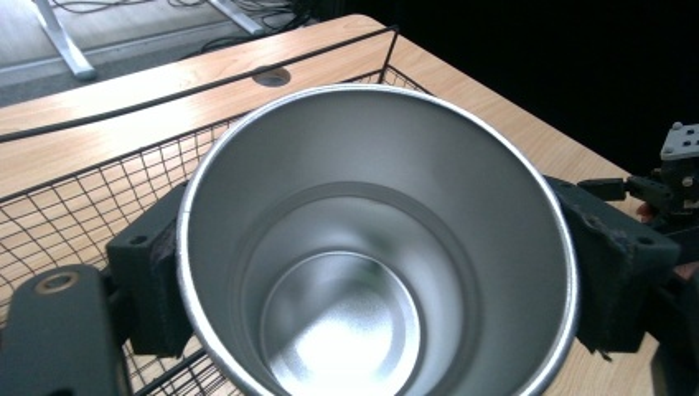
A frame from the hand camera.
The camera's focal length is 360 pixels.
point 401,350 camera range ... 0.104 m
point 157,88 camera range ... 0.407 m
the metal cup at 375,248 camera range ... 0.116 m
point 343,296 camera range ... 0.112 m
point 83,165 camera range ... 0.322 m
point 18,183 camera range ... 0.300 m
